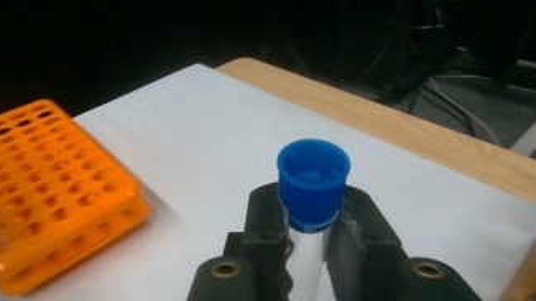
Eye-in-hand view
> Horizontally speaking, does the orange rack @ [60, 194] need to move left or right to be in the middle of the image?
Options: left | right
right
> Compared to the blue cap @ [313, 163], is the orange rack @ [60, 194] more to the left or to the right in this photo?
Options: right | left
left
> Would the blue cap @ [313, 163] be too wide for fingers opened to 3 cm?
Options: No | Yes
No
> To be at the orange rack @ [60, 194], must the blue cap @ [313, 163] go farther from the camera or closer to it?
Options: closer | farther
farther
